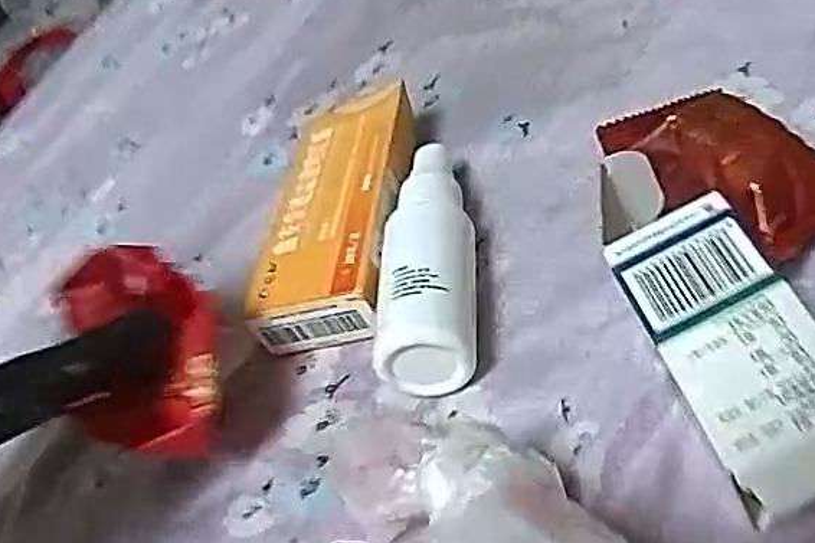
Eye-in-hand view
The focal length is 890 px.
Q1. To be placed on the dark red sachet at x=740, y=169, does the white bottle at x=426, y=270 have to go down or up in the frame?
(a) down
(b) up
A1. b

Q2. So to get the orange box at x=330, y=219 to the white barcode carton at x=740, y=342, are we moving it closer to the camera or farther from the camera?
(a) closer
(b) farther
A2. a

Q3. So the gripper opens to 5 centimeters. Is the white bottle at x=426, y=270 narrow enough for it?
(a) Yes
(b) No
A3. a

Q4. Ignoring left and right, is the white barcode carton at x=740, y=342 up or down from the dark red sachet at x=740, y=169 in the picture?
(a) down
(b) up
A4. a

